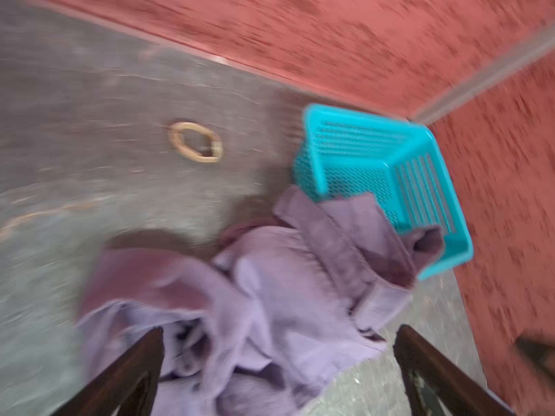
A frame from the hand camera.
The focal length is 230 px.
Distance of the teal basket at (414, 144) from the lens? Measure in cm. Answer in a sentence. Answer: The z-distance from the camera to the teal basket at (414, 144) is 50.5 centimeters.
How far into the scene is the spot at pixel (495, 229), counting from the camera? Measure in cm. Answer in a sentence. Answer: The camera sees the spot at pixel (495, 229) at a depth of 57.3 centimeters.
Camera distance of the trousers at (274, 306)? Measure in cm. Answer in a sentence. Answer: In camera coordinates, the trousers at (274, 306) has a depth of 25.9 centimeters.
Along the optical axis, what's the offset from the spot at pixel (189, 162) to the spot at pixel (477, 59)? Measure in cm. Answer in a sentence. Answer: Subtracting the depth of the spot at pixel (189, 162) from that of the spot at pixel (477, 59) gives 19.7 centimeters.
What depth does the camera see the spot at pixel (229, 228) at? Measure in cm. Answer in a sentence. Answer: Looking through the camera, the spot at pixel (229, 228) is about 33.8 centimeters away.
